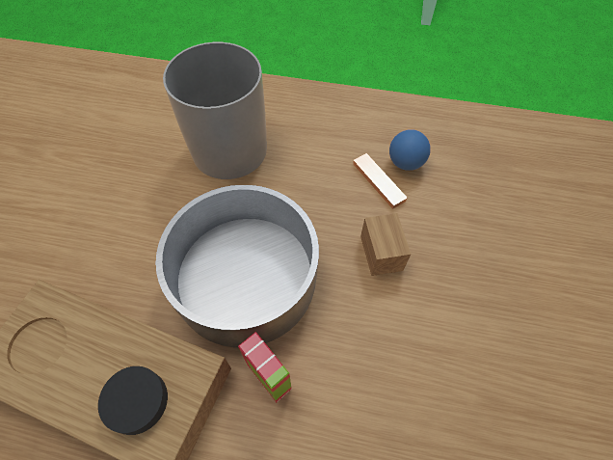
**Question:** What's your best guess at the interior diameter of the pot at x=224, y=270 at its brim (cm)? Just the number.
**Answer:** 11.6

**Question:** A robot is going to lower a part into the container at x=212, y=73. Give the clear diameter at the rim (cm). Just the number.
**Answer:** 8.1

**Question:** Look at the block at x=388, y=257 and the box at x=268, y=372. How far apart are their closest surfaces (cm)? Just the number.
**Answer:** 11.4

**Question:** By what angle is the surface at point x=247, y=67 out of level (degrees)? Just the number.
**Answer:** 90

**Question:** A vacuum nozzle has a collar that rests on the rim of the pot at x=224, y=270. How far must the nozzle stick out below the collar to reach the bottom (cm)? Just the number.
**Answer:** 4.6

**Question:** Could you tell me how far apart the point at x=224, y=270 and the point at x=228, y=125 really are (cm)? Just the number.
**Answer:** 12.5

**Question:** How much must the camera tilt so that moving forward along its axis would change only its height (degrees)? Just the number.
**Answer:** 30

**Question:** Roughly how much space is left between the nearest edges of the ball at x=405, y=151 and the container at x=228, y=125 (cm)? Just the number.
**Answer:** 12.4

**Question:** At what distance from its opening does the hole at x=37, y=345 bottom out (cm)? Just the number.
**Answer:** 0.4

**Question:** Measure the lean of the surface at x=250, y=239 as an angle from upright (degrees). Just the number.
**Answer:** 90

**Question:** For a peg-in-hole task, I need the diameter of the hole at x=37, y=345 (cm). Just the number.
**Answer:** 4.2

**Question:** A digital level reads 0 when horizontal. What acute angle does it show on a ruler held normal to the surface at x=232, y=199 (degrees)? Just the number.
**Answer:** 0

